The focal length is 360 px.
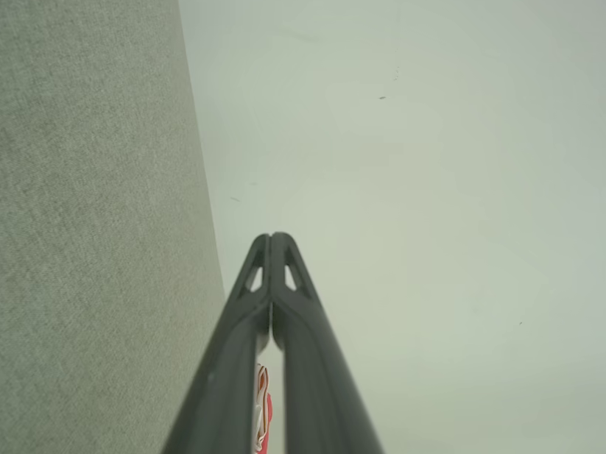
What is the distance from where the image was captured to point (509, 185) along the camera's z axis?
18.23 inches

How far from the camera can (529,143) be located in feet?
1.457

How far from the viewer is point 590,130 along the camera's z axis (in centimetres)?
44.2

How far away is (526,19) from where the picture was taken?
1.291 feet

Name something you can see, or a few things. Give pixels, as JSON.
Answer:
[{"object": "garment", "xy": [263, 410]}]

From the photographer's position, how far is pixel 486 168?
45.1cm

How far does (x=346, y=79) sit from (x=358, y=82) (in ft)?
0.048

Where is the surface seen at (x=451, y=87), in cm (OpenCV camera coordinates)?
(16.7, -15.7, 41.9)

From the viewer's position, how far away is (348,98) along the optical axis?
1.391 ft

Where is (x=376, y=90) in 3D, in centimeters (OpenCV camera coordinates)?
(8.4, -15.6, 42.1)

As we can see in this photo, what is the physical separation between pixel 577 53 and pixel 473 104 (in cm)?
12.1

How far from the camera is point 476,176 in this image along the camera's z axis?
455 mm

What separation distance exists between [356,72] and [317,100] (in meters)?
0.053

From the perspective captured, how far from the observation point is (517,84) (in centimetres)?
41.9

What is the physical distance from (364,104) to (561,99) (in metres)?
0.222
